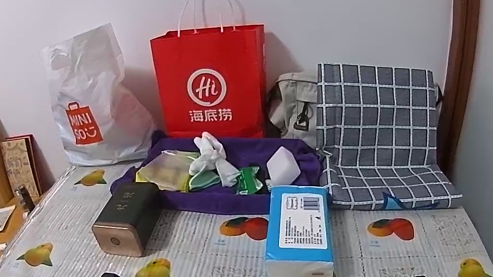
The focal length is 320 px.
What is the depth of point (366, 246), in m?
0.490
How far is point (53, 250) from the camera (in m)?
0.492
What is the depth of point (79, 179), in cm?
67.4
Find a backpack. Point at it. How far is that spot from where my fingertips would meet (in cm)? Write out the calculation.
Where the fingertips would meet: pixel (266, 273), depth ≈ 12.9 cm
Backpack: pixel (291, 101), depth ≈ 68.7 cm
Ahead = object depth - fingertip depth = 68.7 - 12.9 = 55.8 cm
Right of the fingertips ≈ 5.8 cm
Down from the fingertips ≈ -21.9 cm
Straight-line distance = √(ahead² + right² + down²) = √(55.8² + 5.8² + (-21.9)²) = 60.2 cm
